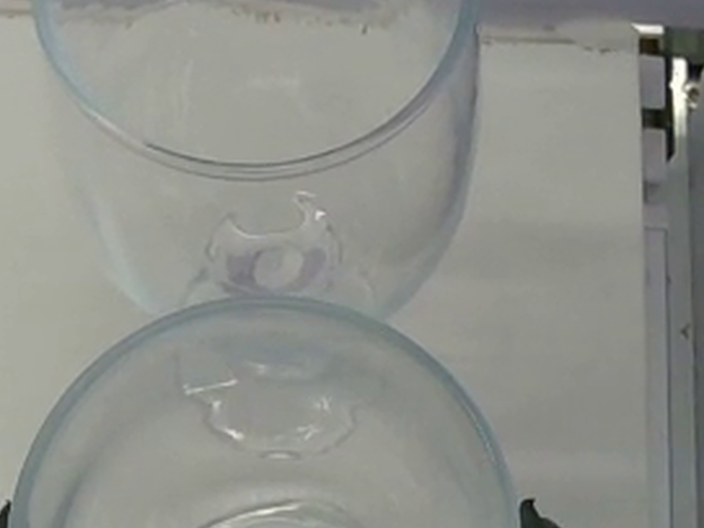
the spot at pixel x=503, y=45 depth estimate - 37.7 cm
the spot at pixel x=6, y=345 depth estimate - 32.7 cm
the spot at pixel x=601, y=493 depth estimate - 32.0 cm
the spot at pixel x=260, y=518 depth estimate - 16.2 cm
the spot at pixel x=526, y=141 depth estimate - 36.4 cm
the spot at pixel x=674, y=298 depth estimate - 35.3 cm
